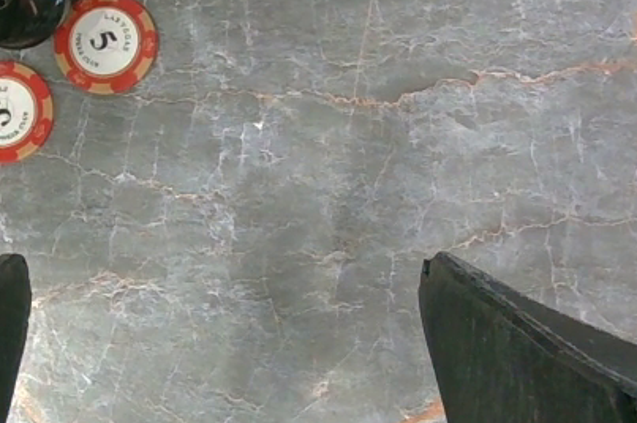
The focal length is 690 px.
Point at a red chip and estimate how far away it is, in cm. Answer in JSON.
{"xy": [106, 41], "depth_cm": 26.3}
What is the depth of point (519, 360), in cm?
9.9
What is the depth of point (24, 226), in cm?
26.3
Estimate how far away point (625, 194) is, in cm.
25.0
